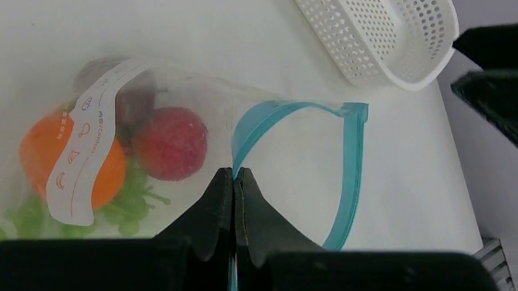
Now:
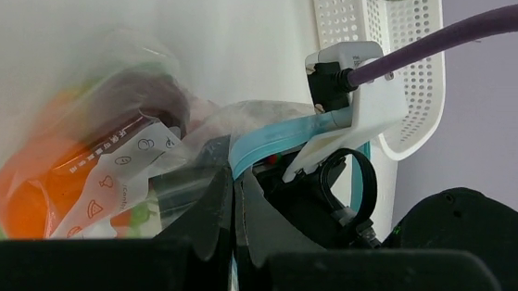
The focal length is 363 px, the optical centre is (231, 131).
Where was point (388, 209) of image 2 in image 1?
[451, 136]
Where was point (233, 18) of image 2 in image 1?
[216, 29]
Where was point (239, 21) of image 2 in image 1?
[222, 29]
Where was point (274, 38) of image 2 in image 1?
[260, 29]
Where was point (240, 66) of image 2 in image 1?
[237, 65]
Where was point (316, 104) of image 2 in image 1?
moved
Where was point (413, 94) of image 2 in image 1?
[426, 17]
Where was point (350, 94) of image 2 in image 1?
moved
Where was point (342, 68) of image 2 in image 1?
moved
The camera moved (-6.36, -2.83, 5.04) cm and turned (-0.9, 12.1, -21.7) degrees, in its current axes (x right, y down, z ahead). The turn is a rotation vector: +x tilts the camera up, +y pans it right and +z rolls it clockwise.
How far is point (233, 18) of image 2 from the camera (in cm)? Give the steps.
In image 1: (216, 29)
Lens distortion: small
With the camera's turn undone = (216, 29) rotated by (0.9, -12.1, 21.7) degrees = (181, 8)
Shift in x = 181 - 233 = -52 px
Pixels from centre = 181 - 231 = -50 px
Depth = (focal length · move right - pixels from centre · move ahead) / shift = (363 · (-6.36) - (-50) · 5.04) / (-52) = (-2308.68 - (-252)) / (-52) = -2056.68 / (-52) = 39.6 cm
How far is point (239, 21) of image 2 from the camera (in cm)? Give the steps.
In image 1: (222, 29)
Lens distortion: small
With the camera's turn undone = (222, 29) rotated by (0.9, -12.1, 21.7) degrees = (186, 11)
Shift in x = 186 - 239 = -53 px
Pixels from centre = 186 - 231 = -45 px
Depth = (focal length · move right - pixels from centre · move ahead) / shift = (363 · (-6.36) - (-45) · 5.04) / (-53) = (-2308.68 - (-226.8)) / (-53) = -2081.88 / (-53) = 39.3 cm
